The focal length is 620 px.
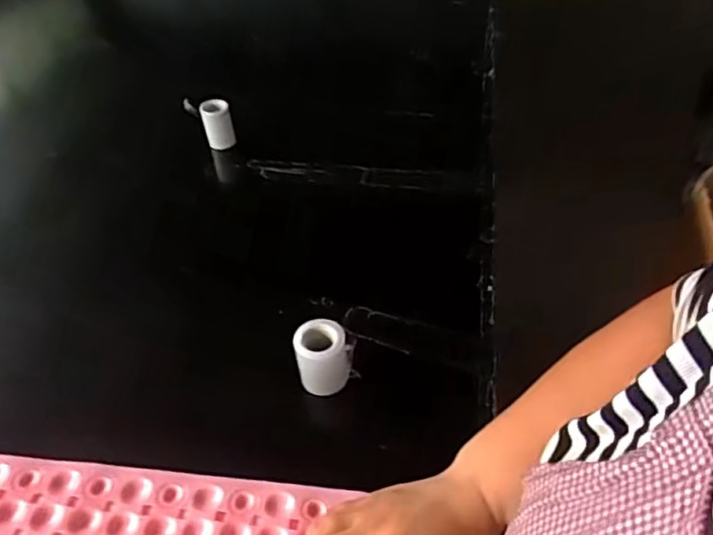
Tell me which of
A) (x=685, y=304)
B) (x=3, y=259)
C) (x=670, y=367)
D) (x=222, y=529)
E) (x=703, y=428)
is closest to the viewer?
(x=703, y=428)

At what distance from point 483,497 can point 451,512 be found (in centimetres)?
2.6

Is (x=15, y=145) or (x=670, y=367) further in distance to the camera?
(x=15, y=145)

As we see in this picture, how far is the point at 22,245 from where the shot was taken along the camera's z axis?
864 millimetres

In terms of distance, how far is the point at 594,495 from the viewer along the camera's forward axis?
0.28 metres

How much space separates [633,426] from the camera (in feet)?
1.02

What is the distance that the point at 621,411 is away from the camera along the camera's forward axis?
31.4 centimetres

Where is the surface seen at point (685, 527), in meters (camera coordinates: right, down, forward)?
(0.123, 0.097, 0.224)

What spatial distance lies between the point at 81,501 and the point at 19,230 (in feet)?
1.71

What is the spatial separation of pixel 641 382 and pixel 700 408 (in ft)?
0.17

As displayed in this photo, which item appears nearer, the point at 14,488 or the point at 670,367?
the point at 670,367

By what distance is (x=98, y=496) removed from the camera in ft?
1.61

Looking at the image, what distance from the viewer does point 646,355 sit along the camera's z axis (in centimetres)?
43.1

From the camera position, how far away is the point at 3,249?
0.87 metres

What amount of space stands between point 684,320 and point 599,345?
74mm

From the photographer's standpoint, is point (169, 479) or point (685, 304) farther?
point (169, 479)

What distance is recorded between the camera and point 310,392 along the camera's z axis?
2.096 feet

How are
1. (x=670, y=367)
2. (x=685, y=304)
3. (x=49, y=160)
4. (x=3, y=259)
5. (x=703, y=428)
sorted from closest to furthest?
(x=703, y=428) < (x=670, y=367) < (x=685, y=304) < (x=3, y=259) < (x=49, y=160)

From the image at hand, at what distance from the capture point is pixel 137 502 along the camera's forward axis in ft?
1.59

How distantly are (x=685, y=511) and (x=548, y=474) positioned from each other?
0.303ft

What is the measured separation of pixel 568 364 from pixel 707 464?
9.03 inches

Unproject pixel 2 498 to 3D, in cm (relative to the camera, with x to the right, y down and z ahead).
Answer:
(-27.0, 17.7, 48.9)

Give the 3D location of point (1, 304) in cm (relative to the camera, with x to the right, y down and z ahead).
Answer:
(-42.3, 4.4, 76.3)
